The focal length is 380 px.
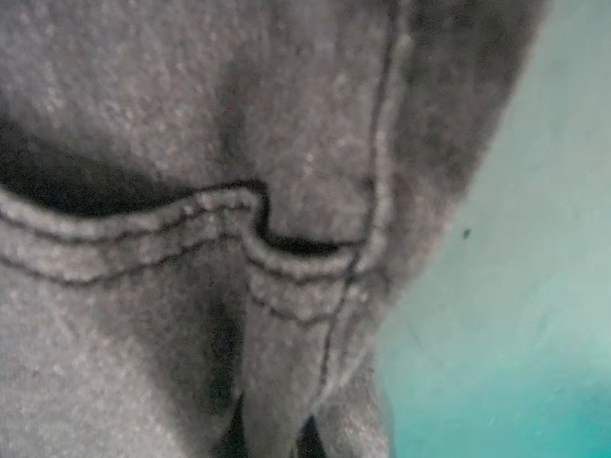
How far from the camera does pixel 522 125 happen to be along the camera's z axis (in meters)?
0.079

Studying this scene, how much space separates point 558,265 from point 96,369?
4.36 inches

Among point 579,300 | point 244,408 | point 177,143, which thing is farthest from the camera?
point 579,300

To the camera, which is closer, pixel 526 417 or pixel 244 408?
pixel 244 408

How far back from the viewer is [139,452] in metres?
0.087

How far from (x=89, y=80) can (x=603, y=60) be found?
0.095 metres

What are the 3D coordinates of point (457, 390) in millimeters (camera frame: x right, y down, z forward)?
(43, 43, 114)

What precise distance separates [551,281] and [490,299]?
0.058 ft

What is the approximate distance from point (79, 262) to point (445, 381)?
9.8cm

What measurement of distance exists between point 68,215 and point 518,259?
0.098 meters

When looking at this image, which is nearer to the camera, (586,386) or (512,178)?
(512,178)

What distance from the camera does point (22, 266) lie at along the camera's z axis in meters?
0.058

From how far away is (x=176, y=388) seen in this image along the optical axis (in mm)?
81

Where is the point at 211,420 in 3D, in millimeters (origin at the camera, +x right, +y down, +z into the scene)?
(-22, 42, 89)

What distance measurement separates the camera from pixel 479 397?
0.118 m

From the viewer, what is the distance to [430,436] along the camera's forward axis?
4.76 inches

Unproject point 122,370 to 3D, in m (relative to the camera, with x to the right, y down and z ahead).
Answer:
(-0.037, 0.027, 0.075)

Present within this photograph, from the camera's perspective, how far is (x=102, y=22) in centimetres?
4.8

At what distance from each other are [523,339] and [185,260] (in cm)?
9.5

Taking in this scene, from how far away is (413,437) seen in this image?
11.9 cm

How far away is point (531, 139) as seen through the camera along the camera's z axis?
82mm

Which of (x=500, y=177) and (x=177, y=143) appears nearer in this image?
(x=177, y=143)

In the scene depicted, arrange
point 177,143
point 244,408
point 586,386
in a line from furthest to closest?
point 586,386, point 244,408, point 177,143
